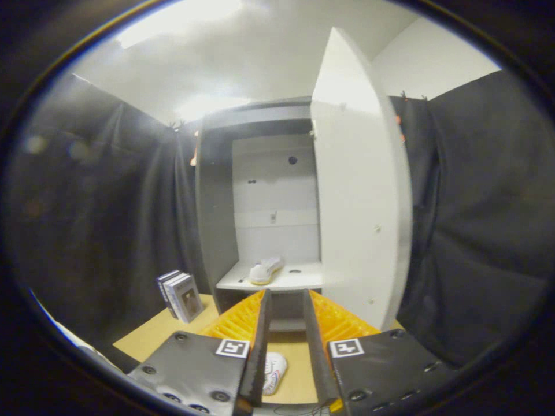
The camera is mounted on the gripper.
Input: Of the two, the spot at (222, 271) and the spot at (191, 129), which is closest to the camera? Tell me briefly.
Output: Should be the spot at (222, 271).
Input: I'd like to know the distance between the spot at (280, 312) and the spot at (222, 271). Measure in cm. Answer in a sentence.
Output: I get 29.4 cm.
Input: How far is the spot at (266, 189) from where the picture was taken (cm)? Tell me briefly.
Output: Looks like 79.5 cm.
